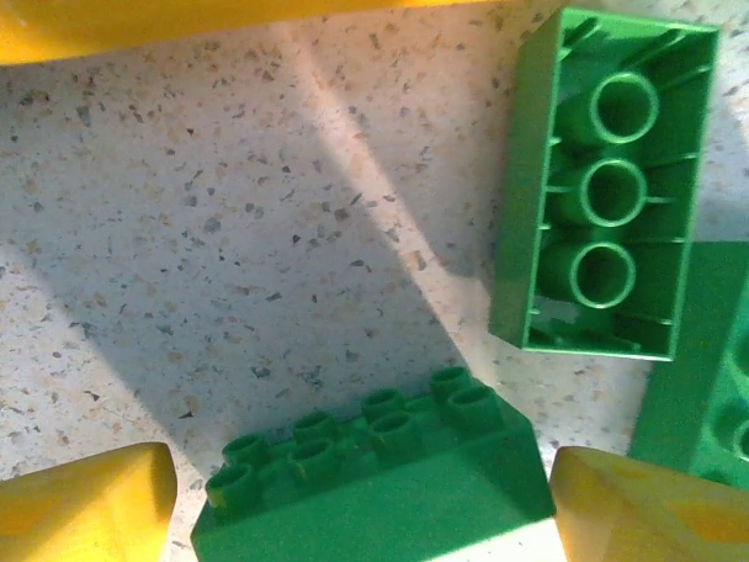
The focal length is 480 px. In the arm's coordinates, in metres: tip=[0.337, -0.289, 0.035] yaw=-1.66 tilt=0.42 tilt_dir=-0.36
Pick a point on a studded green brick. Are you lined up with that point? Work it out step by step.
Studded green brick: at (373, 493)
Where the gripper would land: (361, 471)
Error right in the image ~ 0.002 m
Error up in the image ~ 0.001 m
Image right, in the arm's axes = (cos(yaw), sin(yaw)) = (cos(-1.66), sin(-1.66)) = (-0.089, -0.996)
Image up, in the arm's axes = (-sin(yaw), cos(yaw)) = (0.996, -0.089)
Move = error right * image right + error up * image up = 0.002 * (-0.089, -0.996) + 0.001 * (0.996, -0.089) = (0.001, -0.002) m
New position = tip + move = (0.337, -0.289) + (0.001, -0.002) = (0.338, -0.291) m
Length of the move = sqrt(0.001**2 + (-0.002)**2) = 0.002 m
Lined up (within 0.02 m)? 0.002 < 0.02, so yes
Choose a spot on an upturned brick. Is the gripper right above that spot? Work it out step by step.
Upturned brick: at (604, 185)
Where the gripper would land: (361, 471)
Error right in the image ~ 0.051 m
Error up in the image ~ 0.057 m
Image right, in the arm's axes = (cos(yaw), sin(yaw)) = (cos(-1.66), sin(-1.66)) = (-0.089, -0.996)
Image up, in the arm's axes = (-sin(yaw), cos(yaw)) = (0.996, -0.089)
Move = error right * image right + error up * image up = 0.051 * (-0.089, -0.996) + 0.057 * (0.996, -0.089) = (0.052, -0.056) m
New position = tip + move = (0.337, -0.289) + (0.052, -0.056) = (0.389, -0.345) m
Length of the move = sqrt(0.052**2 + (-0.056)**2) = 0.076 m
Lined up (within 0.02 m)? 0.076 >= 0.02, so no
